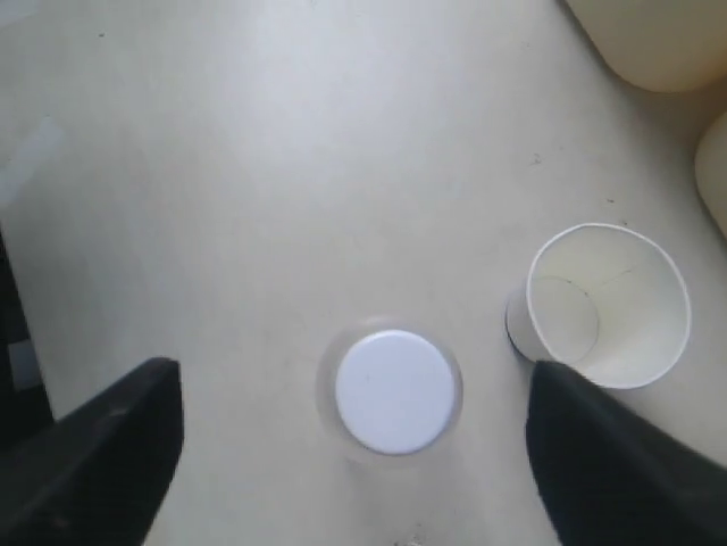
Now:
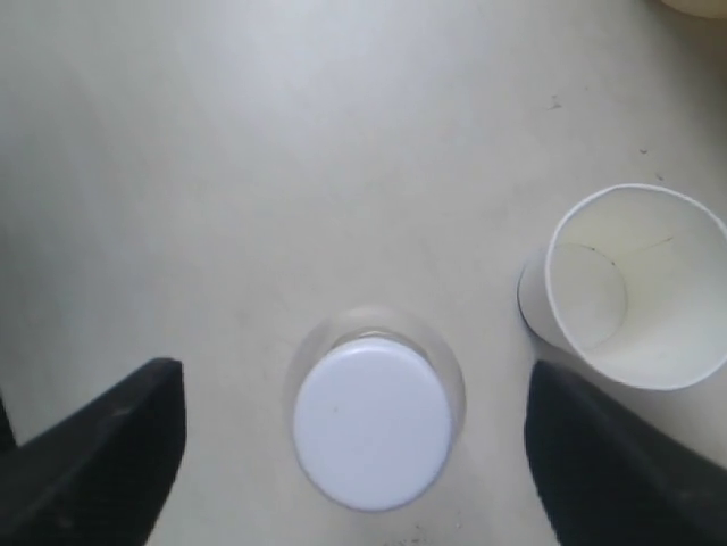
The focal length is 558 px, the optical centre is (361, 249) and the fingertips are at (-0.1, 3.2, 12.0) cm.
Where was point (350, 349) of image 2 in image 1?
[379, 335]
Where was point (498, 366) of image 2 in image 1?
[489, 383]
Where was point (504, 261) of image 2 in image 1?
[493, 292]
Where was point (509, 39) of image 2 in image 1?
[495, 105]
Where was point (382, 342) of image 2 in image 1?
[402, 332]
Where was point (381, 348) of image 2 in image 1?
[402, 334]
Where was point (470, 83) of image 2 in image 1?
[463, 141]
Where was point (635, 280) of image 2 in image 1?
[605, 307]
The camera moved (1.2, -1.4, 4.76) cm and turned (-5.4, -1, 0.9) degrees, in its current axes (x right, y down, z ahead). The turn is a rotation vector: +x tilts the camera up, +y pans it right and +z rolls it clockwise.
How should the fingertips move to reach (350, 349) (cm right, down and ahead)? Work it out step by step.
Same point in image 1: (379, 335)
Lens distortion: small
Corrected for the turn = (379, 335) rotated by (5.4, 1, -0.9) degrees = (389, 281)
Parallax in y = 281 - 349 = -68 px
Pixels from centre = 281 - 249 = 32 px
Depth = (focal length * move down - pixels from centre * move ahead) / parallax = (558 * (-1.4) - 32 * 4.76) / (-68) = (-781.2 - 152.32) / (-68) = -933.52 / (-68) = 13.7 cm
Right of the camera = (x - centre x) * depth / focal length = (350 - 361) * 13.7 / 558 = -0.3 cm
Down from the camera = (y - centre y) * depth / focal length = (349 - 249) * 13.7 / 558 = 2.5 cm
Offset = (right, down, depth) - fingertips = (-0.3, 2.5, 13.7) - (-0.1, 3.2, 12.0) = (-0.2, -0.7, 1.7) cm
Between the fingers? no
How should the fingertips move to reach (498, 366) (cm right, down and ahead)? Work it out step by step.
Same point in image 1: (489, 383)
Lens distortion: small
Corrected for the turn = (489, 383) rotated by (5.4, 1, -0.9) degrees = (499, 327)
Parallax in y = 327 - 366 = -39 px
Pixels from centre = 327 - 249 = 78 px
Depth = (focal length * move down - pixels from centre * move ahead) / parallax = (558 * (-1.4) - 78 * 4.76) / (-39) = (-781.2 - 371.28) / (-39) = -1152.48 / (-39) = 29.6 cm
Right of the camera = (x - centre x) * depth / focal length = (498 - 361) * 29.6 / 558 = 7.3 cm
Down from the camera = (y - centre y) * depth / focal length = (366 - 249) * 29.6 / 558 = 6.2 cm
Offset = (right, down, depth) - fingertips = (7.3, 6.2, 29.6) - (-0.1, 3.2, 12.0) = (7.4, 3.0, 17.6) cm
Between the fingers? no
